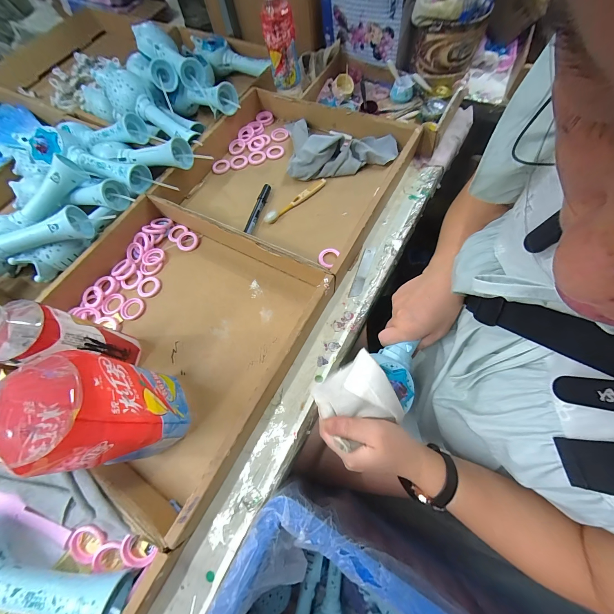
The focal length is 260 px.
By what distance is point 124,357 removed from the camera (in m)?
0.359

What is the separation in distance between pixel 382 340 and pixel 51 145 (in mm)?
628

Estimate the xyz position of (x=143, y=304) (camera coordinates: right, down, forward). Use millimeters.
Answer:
(-265, -4, 423)

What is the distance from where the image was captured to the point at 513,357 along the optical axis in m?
0.236

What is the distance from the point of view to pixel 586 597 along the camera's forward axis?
22.9cm

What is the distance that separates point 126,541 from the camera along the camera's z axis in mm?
265

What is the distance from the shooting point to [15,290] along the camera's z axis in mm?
461

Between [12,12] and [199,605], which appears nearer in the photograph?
[199,605]

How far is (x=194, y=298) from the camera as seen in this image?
41.5 centimetres

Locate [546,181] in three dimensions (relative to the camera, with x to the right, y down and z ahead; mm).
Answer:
(187, -98, 204)

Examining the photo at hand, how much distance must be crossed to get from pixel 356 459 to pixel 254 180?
500 mm

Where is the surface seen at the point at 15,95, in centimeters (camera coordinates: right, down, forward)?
(-69.3, -50.3, 61.9)

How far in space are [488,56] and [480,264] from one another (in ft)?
2.149

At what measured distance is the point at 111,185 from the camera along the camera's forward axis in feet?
1.442

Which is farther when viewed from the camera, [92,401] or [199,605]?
[199,605]

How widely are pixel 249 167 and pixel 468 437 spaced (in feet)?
1.924

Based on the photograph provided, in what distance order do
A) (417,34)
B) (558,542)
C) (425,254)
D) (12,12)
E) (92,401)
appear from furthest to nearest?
(12,12)
(425,254)
(417,34)
(558,542)
(92,401)

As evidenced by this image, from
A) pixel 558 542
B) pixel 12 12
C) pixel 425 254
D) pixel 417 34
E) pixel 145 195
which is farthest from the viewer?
pixel 12 12

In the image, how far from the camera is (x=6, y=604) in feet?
0.758

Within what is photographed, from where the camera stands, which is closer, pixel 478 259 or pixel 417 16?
pixel 478 259

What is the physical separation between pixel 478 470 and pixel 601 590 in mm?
110

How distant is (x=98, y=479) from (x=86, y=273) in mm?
312

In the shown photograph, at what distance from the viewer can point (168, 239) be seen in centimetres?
47.0
